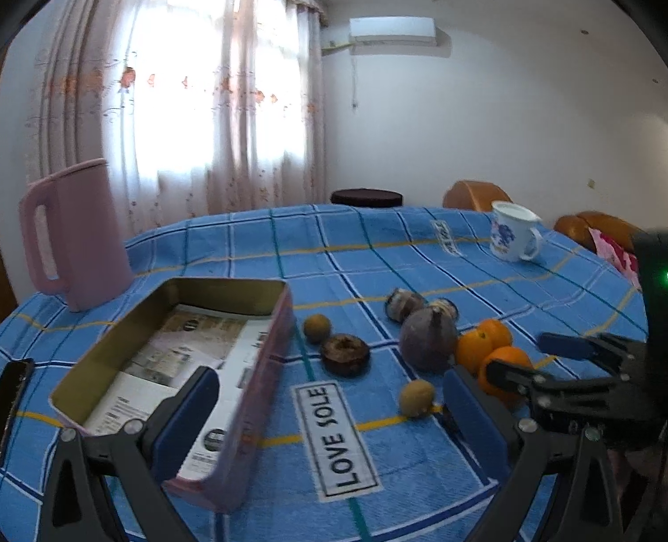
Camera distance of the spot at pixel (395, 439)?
It's about 14.6 centimeters away.

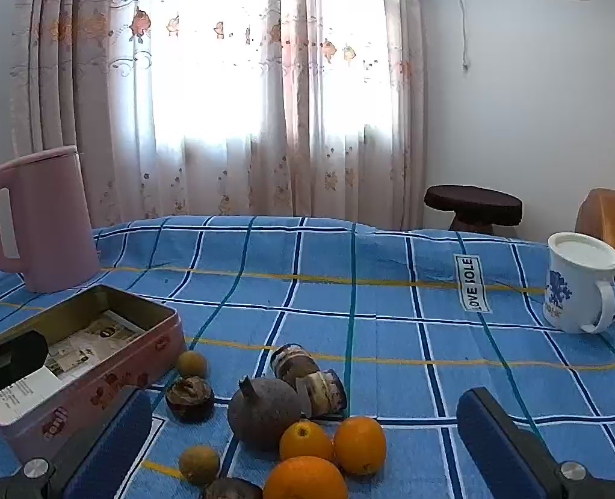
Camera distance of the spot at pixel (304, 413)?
It's about 25.2 centimeters away.

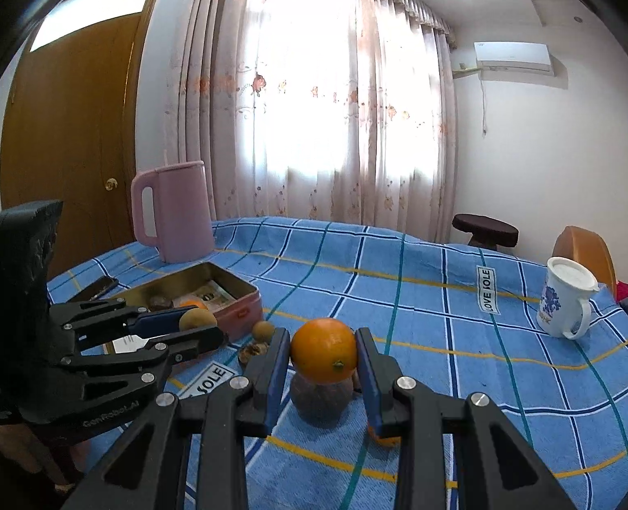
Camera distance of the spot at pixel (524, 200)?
It's about 163.8 centimeters away.

